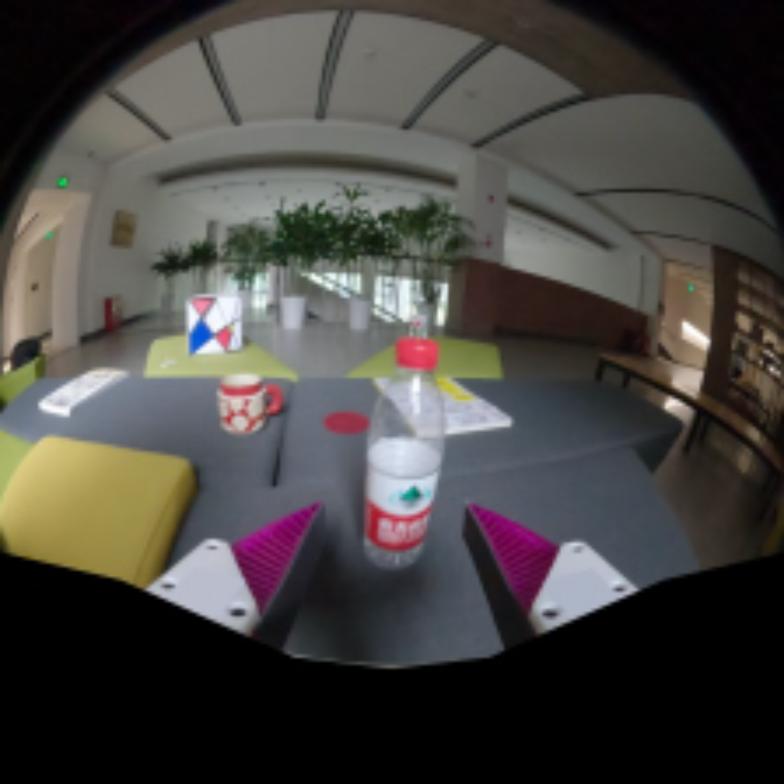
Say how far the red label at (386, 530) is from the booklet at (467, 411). Roughly 46.5 cm.
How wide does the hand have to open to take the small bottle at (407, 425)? Roughly 5.7 cm.
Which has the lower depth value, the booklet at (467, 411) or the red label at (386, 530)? The red label.
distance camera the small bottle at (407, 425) Roughly 23.2 cm.
